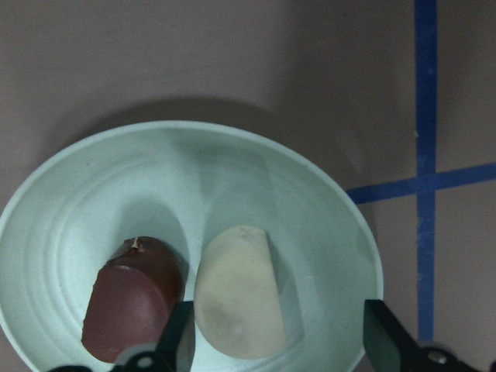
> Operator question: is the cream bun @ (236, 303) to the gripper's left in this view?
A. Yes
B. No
A
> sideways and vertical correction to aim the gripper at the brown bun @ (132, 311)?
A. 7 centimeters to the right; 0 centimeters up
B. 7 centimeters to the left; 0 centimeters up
B
